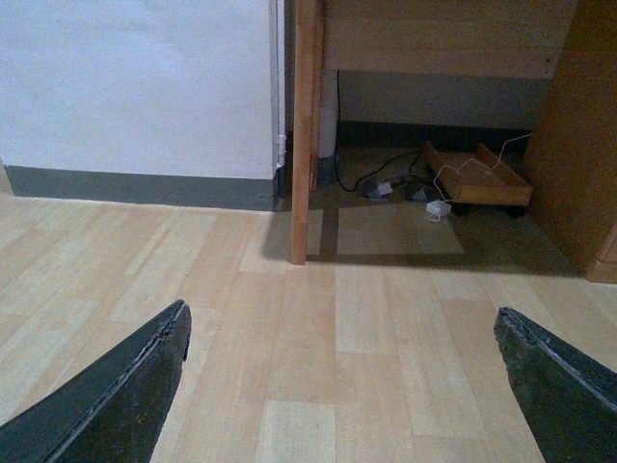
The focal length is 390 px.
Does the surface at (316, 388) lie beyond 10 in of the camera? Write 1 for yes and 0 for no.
1
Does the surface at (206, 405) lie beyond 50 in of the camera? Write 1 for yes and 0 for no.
0
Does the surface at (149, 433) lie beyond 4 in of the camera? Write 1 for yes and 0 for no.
0
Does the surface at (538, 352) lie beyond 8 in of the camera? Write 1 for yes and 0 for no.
0
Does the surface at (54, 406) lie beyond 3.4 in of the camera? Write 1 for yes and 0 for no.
0
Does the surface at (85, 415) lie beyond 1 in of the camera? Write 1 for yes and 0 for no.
1
